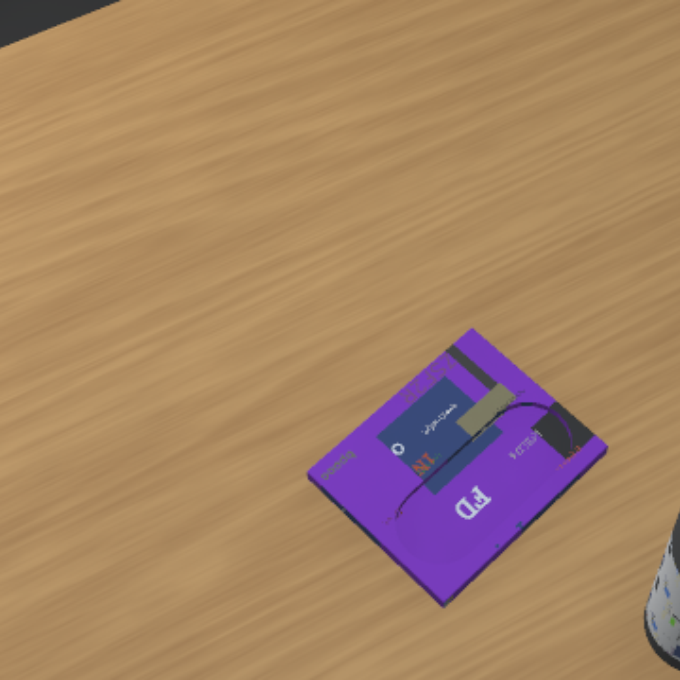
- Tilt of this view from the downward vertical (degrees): 29
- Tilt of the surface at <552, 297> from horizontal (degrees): 0
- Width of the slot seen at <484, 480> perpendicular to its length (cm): 5
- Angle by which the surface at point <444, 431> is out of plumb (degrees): 90
